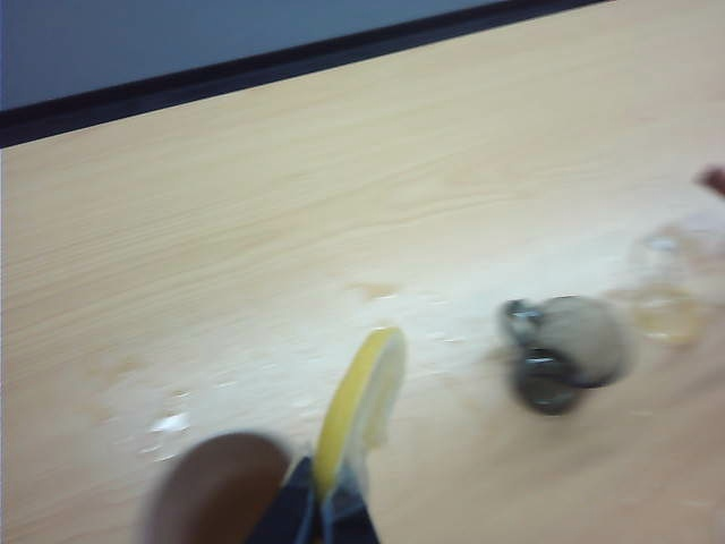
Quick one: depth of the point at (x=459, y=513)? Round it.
0.30 m
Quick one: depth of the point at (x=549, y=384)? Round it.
0.30 m
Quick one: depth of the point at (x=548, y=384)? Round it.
0.30 m
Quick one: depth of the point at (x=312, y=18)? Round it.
1.54 m
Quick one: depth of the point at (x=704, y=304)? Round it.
0.39 m
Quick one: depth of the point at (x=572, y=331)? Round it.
0.33 m
